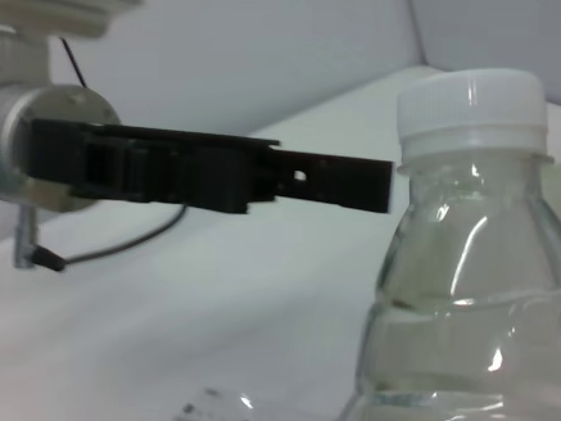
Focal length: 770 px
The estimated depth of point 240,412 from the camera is 0.435 m.
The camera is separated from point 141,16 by 0.771 m.
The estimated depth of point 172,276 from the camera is 0.601 m.
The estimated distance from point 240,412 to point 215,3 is 0.475 m.
